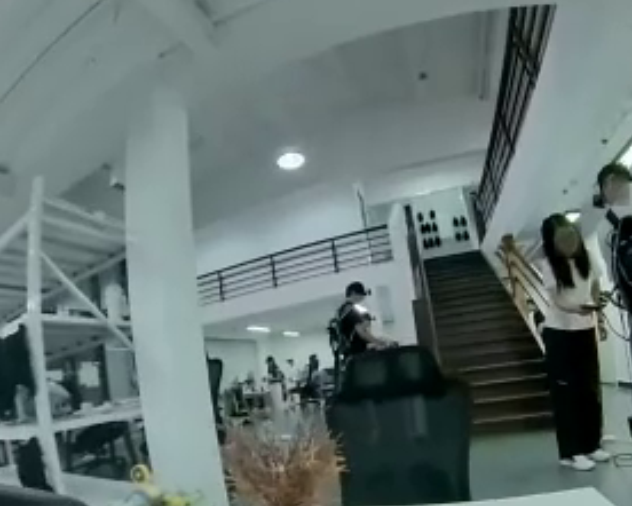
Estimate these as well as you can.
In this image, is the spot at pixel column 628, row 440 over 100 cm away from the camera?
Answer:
Yes
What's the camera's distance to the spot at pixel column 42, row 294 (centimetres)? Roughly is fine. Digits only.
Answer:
192
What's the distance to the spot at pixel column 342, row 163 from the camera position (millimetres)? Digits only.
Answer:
6874
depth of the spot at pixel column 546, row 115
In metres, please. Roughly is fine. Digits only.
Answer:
2.57
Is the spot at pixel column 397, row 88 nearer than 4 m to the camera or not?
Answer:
No
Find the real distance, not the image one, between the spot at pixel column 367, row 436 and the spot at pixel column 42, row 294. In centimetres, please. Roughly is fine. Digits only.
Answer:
217
